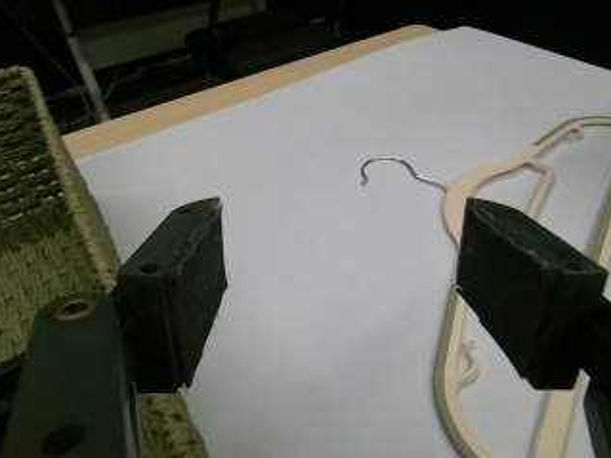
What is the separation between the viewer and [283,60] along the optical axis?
1.09 meters

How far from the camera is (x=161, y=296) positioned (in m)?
0.07

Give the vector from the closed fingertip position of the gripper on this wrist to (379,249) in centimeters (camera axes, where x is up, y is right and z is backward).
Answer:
(-1.3, 4.4, -20.8)

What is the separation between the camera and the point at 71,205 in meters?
0.18

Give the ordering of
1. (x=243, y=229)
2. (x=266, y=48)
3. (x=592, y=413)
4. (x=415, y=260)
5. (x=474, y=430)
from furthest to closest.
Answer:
(x=266, y=48) > (x=243, y=229) > (x=415, y=260) > (x=474, y=430) > (x=592, y=413)

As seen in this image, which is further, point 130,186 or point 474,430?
point 130,186

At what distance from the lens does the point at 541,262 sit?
0.07 meters

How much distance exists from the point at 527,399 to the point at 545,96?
0.39m

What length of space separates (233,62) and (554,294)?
3.777 ft

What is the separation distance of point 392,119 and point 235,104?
0.20 meters

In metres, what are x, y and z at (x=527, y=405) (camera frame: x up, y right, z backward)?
(-0.100, 0.126, -0.229)

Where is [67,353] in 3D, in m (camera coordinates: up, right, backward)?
(-0.018, -0.035, -0.062)

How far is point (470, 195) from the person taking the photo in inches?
14.17

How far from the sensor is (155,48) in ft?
5.19

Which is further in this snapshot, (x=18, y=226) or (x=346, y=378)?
(x=18, y=226)

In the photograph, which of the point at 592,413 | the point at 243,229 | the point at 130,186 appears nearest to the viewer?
the point at 592,413

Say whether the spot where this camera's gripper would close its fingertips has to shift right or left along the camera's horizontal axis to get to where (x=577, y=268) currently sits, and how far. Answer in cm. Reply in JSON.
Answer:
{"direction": "right", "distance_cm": 3.5}

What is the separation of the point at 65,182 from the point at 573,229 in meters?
0.35

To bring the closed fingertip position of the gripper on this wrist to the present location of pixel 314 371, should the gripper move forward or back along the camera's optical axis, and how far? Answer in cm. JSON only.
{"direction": "forward", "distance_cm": 13.9}

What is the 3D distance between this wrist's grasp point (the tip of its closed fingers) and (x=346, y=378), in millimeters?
160

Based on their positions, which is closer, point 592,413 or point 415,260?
point 592,413

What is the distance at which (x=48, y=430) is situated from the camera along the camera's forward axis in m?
0.05

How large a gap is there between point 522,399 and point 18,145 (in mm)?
393

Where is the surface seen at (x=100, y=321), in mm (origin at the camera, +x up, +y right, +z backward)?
(-15, -34, -69)

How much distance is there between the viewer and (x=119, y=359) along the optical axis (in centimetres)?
6.1

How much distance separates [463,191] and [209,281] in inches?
12.39

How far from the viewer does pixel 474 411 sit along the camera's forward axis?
0.23 metres
